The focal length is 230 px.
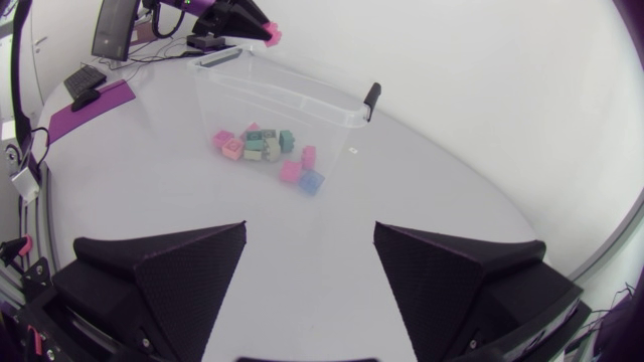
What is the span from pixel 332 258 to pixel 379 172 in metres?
0.230

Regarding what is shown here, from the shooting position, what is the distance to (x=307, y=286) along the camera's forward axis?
26.7 centimetres

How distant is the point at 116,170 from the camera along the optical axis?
32.2 centimetres

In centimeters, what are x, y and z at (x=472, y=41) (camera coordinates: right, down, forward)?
(42.6, -34.2, 42.9)

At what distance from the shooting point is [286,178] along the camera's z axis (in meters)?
0.393

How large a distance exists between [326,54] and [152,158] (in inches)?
25.18

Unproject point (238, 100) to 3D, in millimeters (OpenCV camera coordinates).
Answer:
(-106, -100, 306)

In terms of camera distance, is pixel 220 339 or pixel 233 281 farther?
pixel 233 281

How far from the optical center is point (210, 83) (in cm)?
30.1

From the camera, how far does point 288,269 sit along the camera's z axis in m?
0.279

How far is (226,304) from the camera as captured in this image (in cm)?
22.7

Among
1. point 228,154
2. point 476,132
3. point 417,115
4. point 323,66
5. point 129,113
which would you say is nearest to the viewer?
point 228,154

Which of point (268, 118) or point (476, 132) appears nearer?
point (268, 118)

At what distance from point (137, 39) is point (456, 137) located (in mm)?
2440

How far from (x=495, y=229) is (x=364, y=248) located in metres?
0.365

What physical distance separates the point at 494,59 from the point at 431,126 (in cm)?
29.3

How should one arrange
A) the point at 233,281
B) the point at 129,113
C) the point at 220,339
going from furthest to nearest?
the point at 129,113
the point at 233,281
the point at 220,339

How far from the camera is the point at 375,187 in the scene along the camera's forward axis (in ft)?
1.406

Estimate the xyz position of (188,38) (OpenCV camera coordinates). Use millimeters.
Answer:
(-662, -698, 942)

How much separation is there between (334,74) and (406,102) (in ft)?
0.869

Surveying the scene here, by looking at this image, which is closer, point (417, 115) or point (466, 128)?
point (466, 128)

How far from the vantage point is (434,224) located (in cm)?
38.4

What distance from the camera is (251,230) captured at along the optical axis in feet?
1.021
